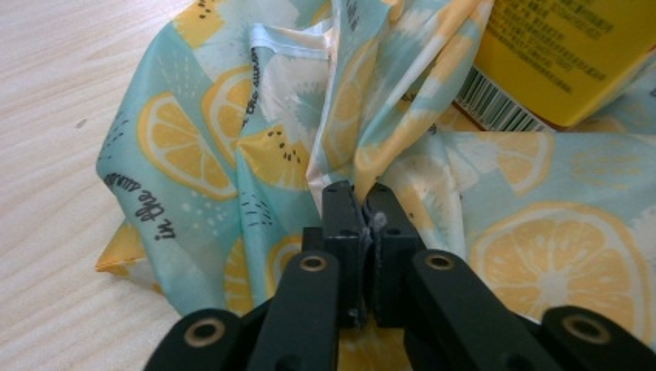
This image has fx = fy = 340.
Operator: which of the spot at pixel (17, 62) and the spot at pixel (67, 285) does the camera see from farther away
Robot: The spot at pixel (17, 62).
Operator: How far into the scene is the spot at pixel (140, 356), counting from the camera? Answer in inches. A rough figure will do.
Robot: Approximately 4 in.
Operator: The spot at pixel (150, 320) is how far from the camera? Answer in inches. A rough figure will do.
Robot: Approximately 4 in.
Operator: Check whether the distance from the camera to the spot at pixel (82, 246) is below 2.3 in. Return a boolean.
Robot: False
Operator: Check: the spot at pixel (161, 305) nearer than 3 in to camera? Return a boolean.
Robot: False
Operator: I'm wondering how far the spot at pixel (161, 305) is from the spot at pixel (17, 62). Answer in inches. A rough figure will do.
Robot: Approximately 6 in.
